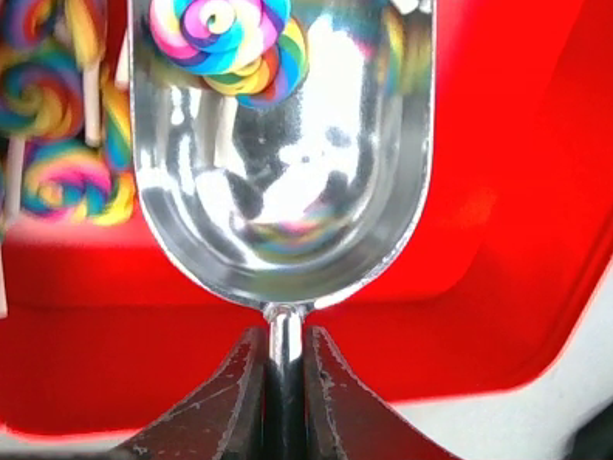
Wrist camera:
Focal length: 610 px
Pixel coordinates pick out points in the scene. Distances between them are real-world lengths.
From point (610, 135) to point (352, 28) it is 125 millimeters.
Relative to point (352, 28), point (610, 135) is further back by 82 millimeters.
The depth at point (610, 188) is 204 millimeters.
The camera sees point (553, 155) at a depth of 227 millimeters.
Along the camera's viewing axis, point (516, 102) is 232 millimeters out.
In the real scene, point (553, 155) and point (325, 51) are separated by 136 millimeters, point to point.
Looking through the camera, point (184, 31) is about 114 millimeters away.
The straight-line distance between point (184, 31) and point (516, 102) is 156 millimeters.
